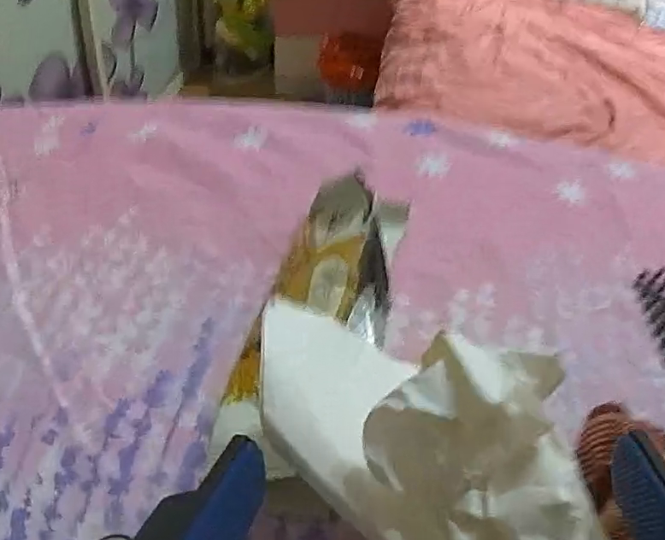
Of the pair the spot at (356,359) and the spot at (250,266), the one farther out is the spot at (250,266).
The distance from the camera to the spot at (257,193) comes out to 10.8 inches.
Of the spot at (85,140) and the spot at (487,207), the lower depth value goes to the spot at (487,207).
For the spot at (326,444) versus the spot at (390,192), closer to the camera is the spot at (326,444).
